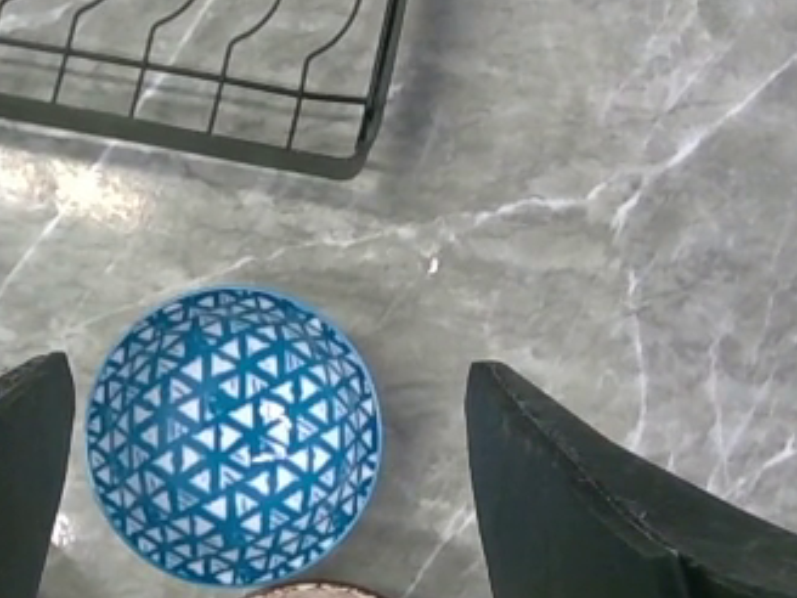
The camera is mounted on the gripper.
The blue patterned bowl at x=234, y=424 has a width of 4.6 inches.
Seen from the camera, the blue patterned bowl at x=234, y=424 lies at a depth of 16.7 inches.
